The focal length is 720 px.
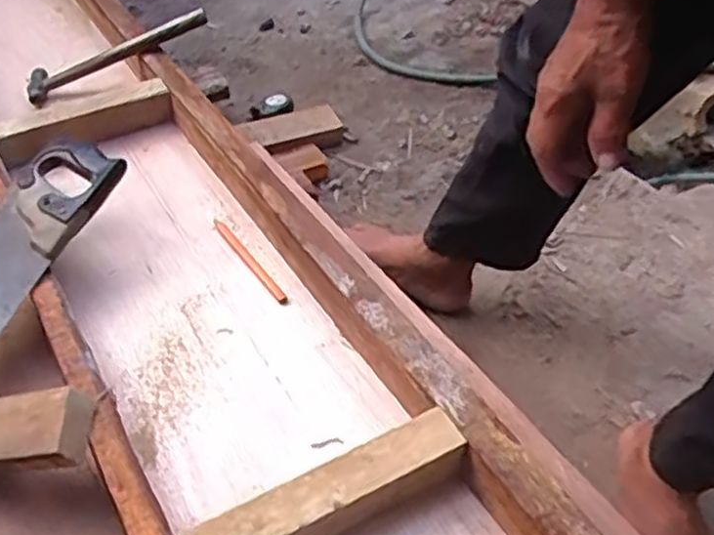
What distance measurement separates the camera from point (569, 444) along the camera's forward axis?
0.897 m

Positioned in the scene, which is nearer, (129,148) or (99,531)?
(99,531)

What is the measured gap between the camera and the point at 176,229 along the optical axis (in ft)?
2.715

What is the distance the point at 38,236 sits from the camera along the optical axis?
0.697 m

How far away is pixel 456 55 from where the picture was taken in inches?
58.04

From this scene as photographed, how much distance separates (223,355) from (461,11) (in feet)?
3.629

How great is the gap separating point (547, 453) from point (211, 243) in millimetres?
400

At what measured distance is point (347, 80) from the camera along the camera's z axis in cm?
140.8

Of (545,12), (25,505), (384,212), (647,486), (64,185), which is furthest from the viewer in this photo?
(384,212)

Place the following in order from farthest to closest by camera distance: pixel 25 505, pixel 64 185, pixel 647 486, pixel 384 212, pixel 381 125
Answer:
pixel 381 125 → pixel 384 212 → pixel 64 185 → pixel 647 486 → pixel 25 505

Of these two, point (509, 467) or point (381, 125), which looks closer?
point (509, 467)

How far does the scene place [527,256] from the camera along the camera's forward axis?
37.12 inches

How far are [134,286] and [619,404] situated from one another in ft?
1.930

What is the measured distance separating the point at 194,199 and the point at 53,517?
413mm

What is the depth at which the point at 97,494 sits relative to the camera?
0.618 m

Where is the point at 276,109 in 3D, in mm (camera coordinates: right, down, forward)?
(-147, -289, 1286)

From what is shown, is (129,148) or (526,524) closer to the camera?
(526,524)

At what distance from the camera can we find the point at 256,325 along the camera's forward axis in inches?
29.49

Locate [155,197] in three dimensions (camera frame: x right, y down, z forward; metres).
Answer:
(-0.250, -0.087, 0.858)

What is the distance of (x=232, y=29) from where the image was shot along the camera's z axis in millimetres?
1542

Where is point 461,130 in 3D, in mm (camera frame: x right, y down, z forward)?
(176, -246, 1317)

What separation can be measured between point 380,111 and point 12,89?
657 mm

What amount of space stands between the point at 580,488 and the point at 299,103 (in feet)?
2.805
